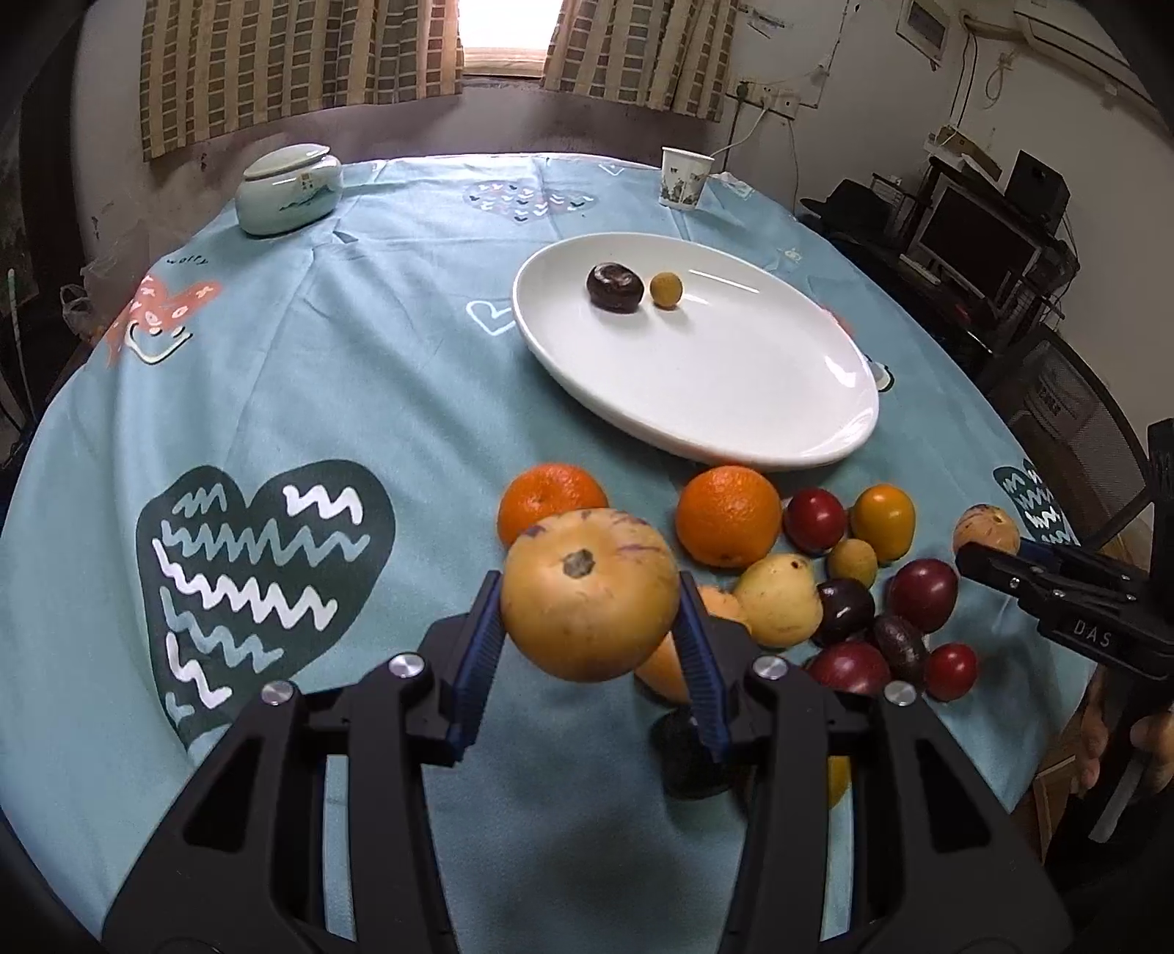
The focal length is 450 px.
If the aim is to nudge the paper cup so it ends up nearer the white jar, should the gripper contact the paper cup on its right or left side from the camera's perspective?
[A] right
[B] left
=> [A]
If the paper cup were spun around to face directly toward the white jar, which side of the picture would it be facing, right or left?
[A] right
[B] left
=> [B]
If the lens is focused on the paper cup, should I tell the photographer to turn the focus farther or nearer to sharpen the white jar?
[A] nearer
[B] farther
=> [A]
